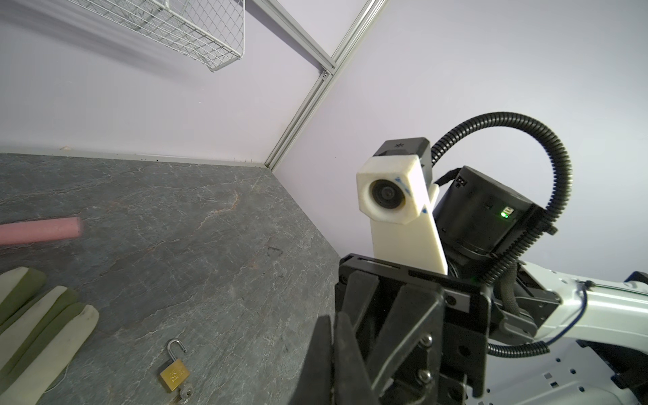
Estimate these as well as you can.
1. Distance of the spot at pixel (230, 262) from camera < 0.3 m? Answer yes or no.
No.
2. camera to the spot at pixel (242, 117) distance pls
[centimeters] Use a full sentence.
From the viewpoint of this photo, the spot at pixel (242, 117) is 64.7 cm away.
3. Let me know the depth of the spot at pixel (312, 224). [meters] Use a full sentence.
From where the picture was taken, the spot at pixel (312, 224) is about 0.754 m away.
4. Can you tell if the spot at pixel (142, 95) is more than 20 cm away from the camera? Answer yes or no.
Yes.
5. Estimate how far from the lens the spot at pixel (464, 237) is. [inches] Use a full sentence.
The estimated depth of the spot at pixel (464, 237) from the camera is 7.4 in.
